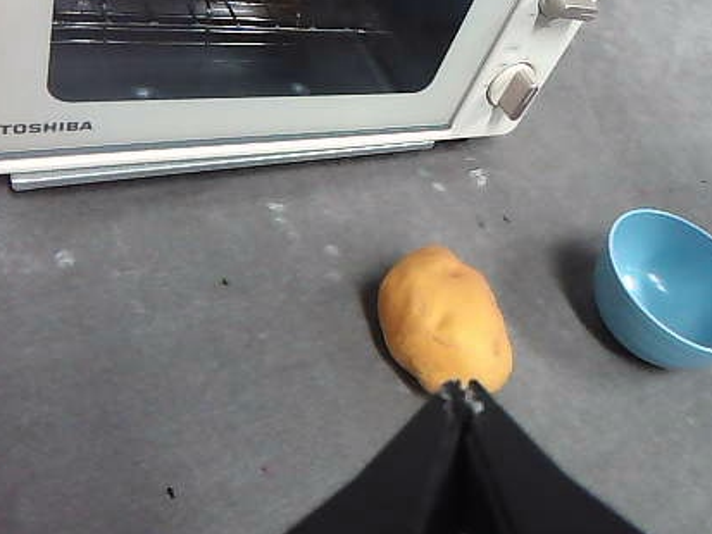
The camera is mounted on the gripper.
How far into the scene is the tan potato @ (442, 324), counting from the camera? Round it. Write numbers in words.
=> forty-two centimetres
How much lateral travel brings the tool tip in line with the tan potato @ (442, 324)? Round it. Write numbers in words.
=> left: one centimetre
